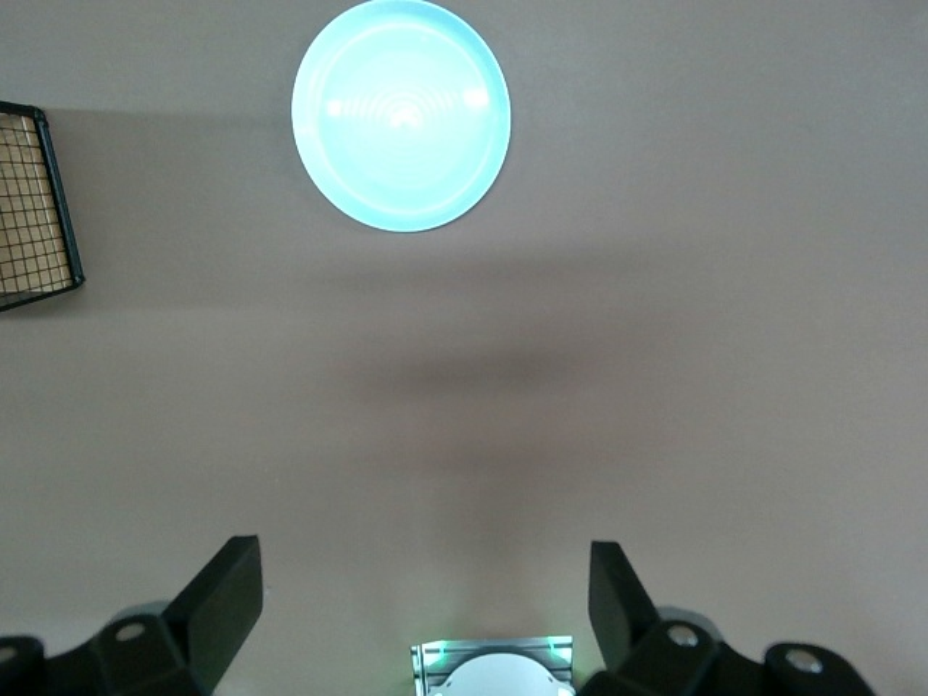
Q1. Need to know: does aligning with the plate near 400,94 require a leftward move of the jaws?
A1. yes

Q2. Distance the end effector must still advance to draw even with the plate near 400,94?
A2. Approximately 35.0 cm.

